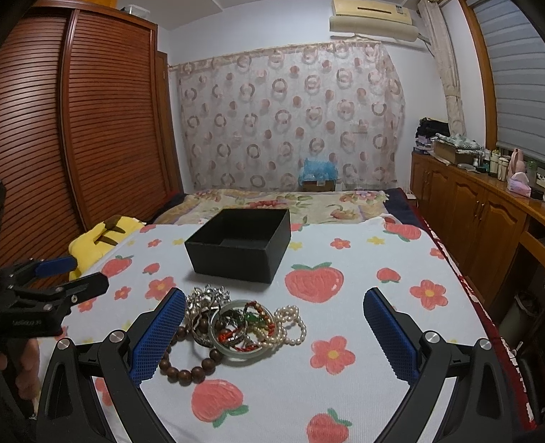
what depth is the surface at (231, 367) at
About 17.7 cm from the camera.

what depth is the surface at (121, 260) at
About 37.7 cm from the camera.

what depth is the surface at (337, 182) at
About 211.7 cm from the camera.

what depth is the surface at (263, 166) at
About 220.8 cm from the camera.

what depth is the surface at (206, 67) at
About 182.6 cm from the camera.

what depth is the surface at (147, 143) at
About 115.0 cm from the camera.

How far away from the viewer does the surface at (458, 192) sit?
Maybe 110.7 cm.

